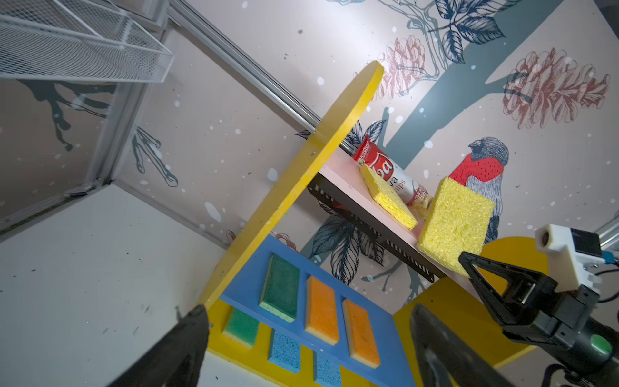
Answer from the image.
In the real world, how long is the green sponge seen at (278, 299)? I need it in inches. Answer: I'd say 4.3 in.
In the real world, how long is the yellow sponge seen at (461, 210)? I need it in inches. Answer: I'd say 4.5 in.
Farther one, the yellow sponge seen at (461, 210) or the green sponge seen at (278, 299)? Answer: The green sponge is farther.
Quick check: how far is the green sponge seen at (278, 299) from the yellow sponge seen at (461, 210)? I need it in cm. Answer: My estimate is 33.0 cm.
